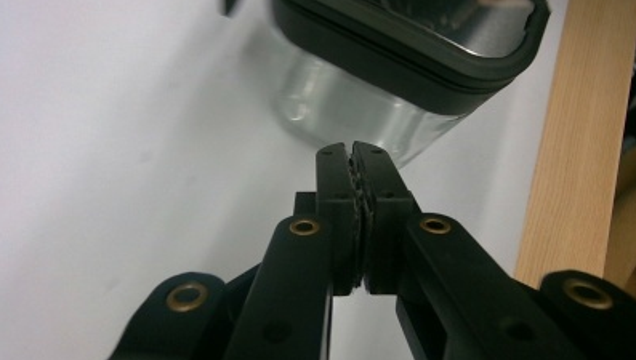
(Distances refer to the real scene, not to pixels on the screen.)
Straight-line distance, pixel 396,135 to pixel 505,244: 75 millimetres.
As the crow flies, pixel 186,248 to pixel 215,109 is 66 millimetres.
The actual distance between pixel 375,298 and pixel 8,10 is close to 219 millimetres.
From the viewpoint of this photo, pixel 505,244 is 167 millimetres away.
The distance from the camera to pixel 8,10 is 167 millimetres.
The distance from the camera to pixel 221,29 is 179 millimetres.
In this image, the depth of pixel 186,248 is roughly 149 millimetres.
